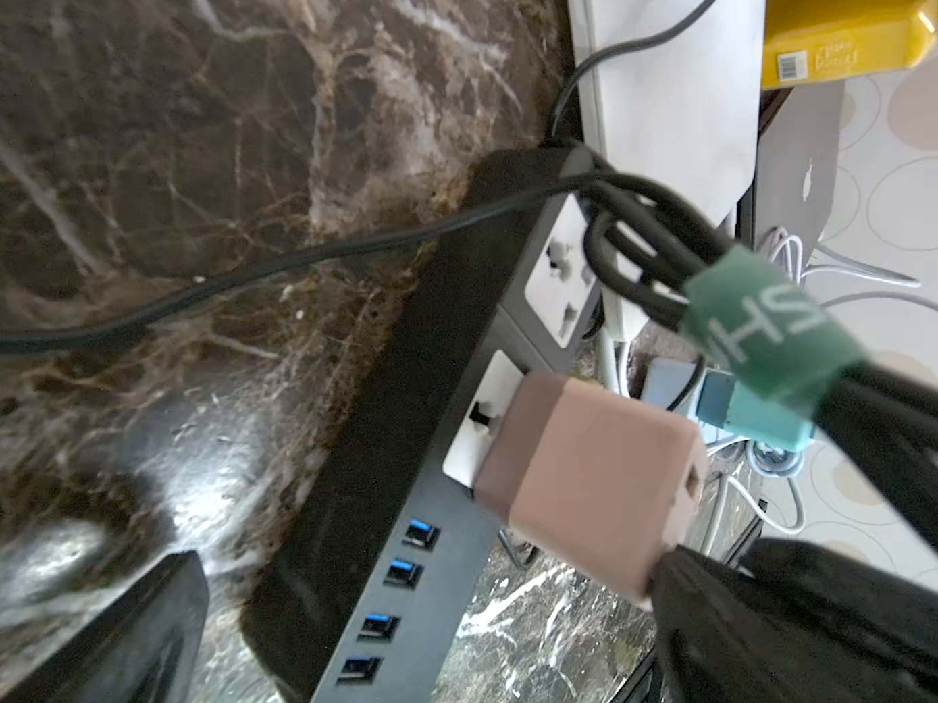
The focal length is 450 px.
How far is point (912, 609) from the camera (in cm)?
6.8
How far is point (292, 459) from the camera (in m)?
0.121
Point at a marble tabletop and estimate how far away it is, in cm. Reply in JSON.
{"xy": [60, 125], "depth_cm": 7.9}
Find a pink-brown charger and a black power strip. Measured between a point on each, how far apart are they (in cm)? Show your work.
Pink-brown charger: pixel (587, 497), depth ≈ 10.7 cm
Black power strip: pixel (410, 371), depth ≈ 12.6 cm
Gap in the image plane ≈ 5.0 cm
Depth gap = 12.6 − 10.7 = 1.9 cm
Total distance = √(gap in the image plane² + depth gap²) = √(5.0² + 1.9²) = 5.3 cm
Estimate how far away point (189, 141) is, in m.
0.093
